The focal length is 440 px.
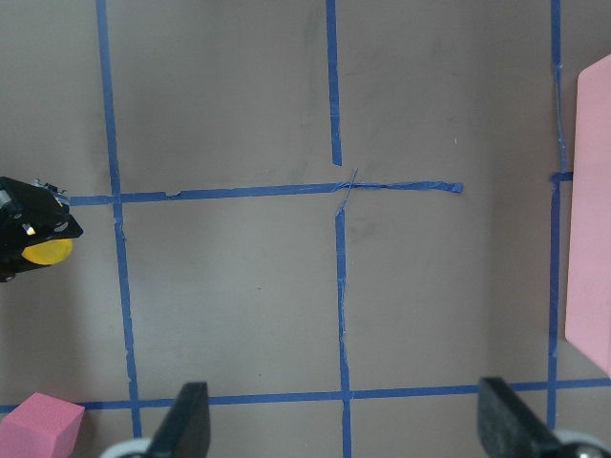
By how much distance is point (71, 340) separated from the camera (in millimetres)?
499

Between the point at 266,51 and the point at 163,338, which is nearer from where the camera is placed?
the point at 266,51

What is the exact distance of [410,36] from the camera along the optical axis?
0.456m

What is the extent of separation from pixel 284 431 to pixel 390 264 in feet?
0.751

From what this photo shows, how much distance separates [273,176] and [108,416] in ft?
1.102

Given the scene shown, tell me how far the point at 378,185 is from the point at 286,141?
0.355ft

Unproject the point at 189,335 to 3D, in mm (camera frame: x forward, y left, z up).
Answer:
(497, 131, -118)

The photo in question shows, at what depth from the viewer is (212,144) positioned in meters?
0.470

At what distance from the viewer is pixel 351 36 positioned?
0.456 metres

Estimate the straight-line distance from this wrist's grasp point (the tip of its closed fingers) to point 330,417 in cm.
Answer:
38.3

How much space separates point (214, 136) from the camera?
46.9cm

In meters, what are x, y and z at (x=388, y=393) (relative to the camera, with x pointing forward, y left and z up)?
(0.505, -0.093, -0.186)

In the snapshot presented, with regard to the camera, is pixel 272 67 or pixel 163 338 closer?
pixel 272 67

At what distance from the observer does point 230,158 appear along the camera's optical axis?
0.472 metres

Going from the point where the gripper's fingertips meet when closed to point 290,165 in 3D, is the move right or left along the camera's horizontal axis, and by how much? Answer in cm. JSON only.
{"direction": "left", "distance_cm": 2.9}

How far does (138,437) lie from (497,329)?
0.429 meters

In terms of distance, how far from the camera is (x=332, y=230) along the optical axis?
1.579 feet

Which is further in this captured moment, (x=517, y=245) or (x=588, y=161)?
(x=517, y=245)

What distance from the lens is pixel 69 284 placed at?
1.611 feet

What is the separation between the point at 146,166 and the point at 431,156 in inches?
11.94

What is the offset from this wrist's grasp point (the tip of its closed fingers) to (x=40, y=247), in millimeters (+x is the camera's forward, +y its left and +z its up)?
(207, 233, 44)

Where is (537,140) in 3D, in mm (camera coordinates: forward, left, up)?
(468, -244, 95)

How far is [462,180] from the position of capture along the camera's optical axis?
0.474m

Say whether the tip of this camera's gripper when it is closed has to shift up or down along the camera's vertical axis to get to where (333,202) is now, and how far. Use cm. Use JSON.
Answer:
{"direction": "up", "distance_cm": 8.8}

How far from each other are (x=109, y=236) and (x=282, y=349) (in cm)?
22.8
